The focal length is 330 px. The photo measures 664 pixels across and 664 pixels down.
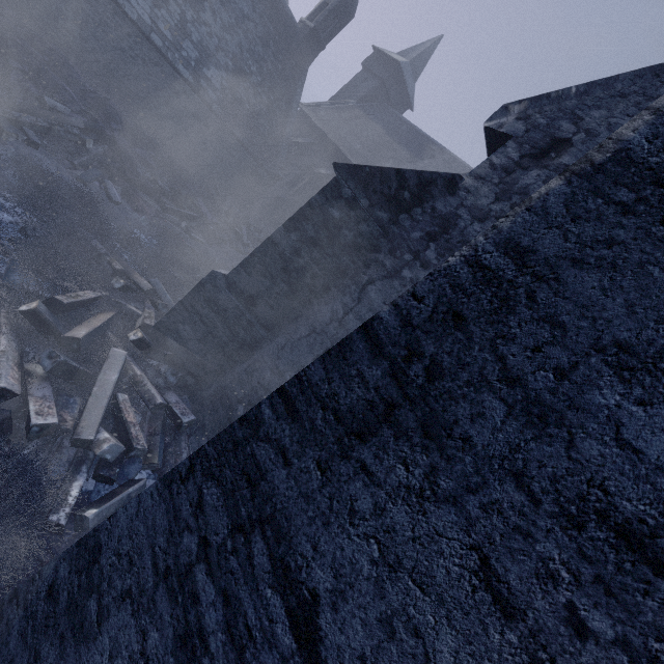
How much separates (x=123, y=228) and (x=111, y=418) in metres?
5.15

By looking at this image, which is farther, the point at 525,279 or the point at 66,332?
the point at 66,332

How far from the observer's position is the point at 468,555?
1262 mm

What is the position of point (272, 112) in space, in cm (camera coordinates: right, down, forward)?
(-326, -1199, 1814)

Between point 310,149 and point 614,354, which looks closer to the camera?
point 614,354

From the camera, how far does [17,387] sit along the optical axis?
3594mm

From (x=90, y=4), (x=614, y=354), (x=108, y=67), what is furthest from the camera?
(x=108, y=67)

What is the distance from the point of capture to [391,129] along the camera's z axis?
83.7 feet

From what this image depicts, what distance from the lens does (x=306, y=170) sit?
966 inches

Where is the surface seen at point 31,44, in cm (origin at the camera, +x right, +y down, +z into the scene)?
(-834, -799, 922)

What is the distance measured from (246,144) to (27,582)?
60.2 feet

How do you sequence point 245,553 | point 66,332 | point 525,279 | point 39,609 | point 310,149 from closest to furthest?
point 525,279
point 245,553
point 39,609
point 66,332
point 310,149

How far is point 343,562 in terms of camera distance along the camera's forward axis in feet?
4.80

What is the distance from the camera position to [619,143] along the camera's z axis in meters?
1.47

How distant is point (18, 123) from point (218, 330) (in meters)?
6.69

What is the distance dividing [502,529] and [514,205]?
4.16 metres

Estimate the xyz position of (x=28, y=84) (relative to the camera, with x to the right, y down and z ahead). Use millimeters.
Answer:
(-7398, -6032, 8094)

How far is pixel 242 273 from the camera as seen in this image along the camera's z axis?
5363 mm

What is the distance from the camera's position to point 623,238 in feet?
4.43

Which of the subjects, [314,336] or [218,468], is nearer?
[218,468]

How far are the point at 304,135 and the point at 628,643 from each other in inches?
1162

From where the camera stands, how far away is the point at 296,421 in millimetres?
1808

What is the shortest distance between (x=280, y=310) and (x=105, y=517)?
11.4 ft
